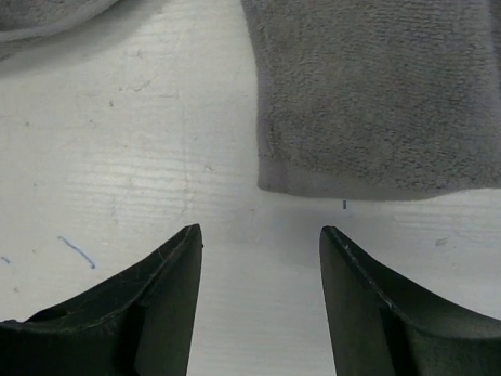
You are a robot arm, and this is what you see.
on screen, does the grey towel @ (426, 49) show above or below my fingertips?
The grey towel @ (426, 49) appears above the fingertips in the picture.
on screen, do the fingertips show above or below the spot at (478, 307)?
The fingertips appear above the spot at (478, 307) in the image.
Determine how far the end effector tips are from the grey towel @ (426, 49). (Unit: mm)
The Euclidean distance from the gripper fingertips to the grey towel @ (426, 49) is 90 mm.
